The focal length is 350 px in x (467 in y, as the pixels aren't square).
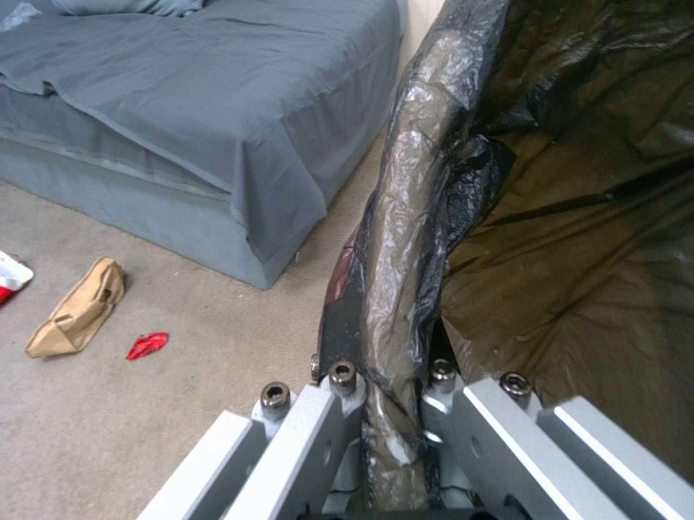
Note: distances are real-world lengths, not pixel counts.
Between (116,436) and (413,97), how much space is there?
2.002ft

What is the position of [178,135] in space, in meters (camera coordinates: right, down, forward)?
(-0.261, -0.151, 0.549)

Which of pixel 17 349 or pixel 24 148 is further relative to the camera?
pixel 24 148

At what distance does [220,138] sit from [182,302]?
297mm

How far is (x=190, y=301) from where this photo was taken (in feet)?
2.283

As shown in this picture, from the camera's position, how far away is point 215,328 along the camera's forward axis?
0.652m

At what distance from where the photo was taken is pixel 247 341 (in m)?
0.627

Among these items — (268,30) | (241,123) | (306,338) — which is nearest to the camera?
(241,123)

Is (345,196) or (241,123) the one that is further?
(345,196)

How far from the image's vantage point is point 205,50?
718 millimetres

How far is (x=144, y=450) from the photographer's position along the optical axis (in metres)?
0.521

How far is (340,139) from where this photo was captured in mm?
717

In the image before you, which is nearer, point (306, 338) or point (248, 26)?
point (306, 338)

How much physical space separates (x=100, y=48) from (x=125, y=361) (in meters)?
0.549

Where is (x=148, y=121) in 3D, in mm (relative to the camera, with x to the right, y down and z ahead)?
(-317, -172, 564)

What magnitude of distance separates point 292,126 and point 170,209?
12.15 inches

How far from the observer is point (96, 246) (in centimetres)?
81.7

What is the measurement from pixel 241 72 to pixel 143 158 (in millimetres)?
206

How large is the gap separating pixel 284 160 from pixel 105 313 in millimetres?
439

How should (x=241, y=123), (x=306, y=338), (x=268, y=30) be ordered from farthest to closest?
1. (x=268, y=30)
2. (x=306, y=338)
3. (x=241, y=123)

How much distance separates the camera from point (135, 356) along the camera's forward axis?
626mm

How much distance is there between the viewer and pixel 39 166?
2.862 ft

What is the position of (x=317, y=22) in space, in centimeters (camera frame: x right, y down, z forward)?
(-6.1, -39.5, 76.6)
